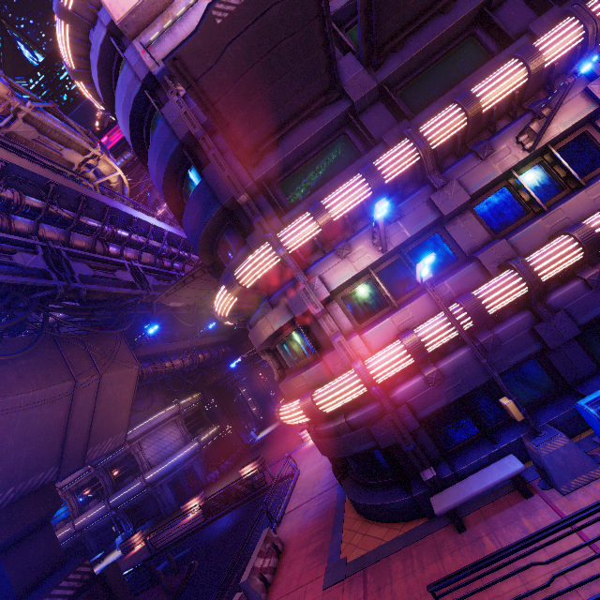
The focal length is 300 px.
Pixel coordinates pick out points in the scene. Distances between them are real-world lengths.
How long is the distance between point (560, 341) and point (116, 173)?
85.7 ft

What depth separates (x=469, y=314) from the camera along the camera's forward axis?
315 inches

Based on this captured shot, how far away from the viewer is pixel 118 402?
17.7 metres

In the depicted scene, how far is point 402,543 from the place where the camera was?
8367mm

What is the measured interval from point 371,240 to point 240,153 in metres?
5.24

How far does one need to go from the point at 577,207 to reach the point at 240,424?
138 feet

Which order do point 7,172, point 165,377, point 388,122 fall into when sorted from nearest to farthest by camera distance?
point 388,122
point 7,172
point 165,377

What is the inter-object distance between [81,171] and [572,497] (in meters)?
27.4

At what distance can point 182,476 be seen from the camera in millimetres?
31172

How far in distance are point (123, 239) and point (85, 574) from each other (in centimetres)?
1672

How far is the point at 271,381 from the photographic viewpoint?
61.3m

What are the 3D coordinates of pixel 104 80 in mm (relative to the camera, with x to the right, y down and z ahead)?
(-8674, -9756, 13312)

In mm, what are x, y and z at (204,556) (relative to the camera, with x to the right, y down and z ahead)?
(-5125, 13809, 16156)

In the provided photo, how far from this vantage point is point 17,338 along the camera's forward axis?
13.5 metres

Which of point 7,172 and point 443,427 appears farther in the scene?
point 7,172

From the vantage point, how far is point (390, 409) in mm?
8883

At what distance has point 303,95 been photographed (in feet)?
30.9

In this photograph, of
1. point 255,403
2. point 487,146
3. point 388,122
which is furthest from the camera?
point 255,403

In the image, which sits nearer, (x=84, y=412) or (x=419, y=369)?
(x=419, y=369)

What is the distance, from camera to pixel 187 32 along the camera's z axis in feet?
32.8

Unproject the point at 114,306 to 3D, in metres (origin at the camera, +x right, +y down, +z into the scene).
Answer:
(-10.32, 0.34, 16.72)

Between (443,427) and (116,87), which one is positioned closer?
(443,427)

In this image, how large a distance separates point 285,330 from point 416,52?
9911 millimetres
